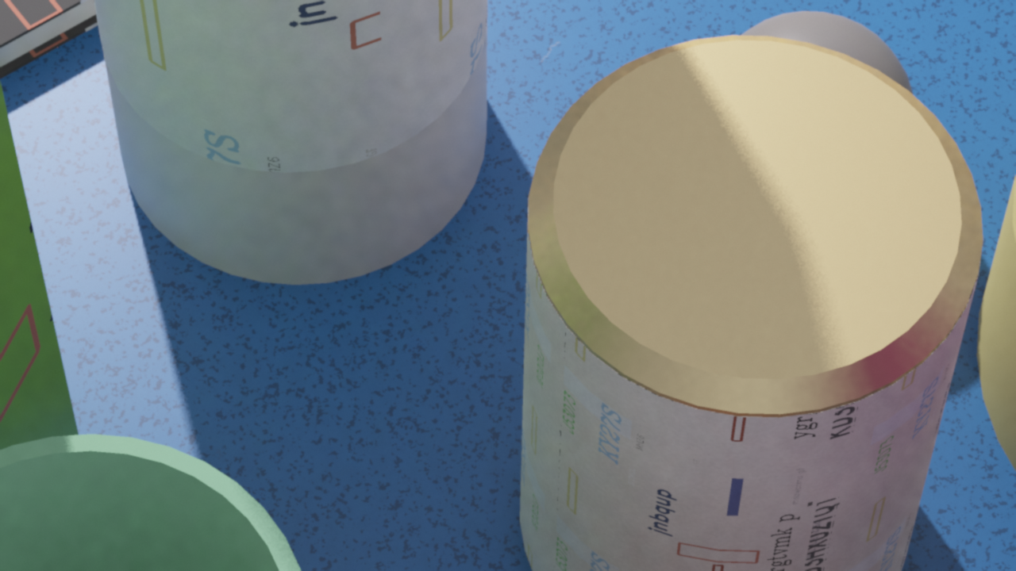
What depth does the camera see pixel column 0, row 193 at (m)? Format: JSON

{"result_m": 0.487}

which is nearer, pixel column 225, row 139 or pixel column 656, row 382
Format: JSON

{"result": "pixel column 656, row 382"}

What distance separates the can seen at column 740, row 313 from the camera (m)? Format: JSON

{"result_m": 0.484}

Which is further into the scene, pixel column 253, row 151 or pixel column 723, row 322? Format: JSON

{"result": "pixel column 253, row 151"}

dist pixel column 32, row 307 to the can seen at column 740, row 313 (m)? Format: JSON

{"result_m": 0.122}

What's the z-distance of pixel column 644, row 66 from the camera (m)? Format: JSON

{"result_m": 0.510}

Tell me if pixel column 32, row 307 is nearer to the camera than 0.35 meters. Format: JSON

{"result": false}

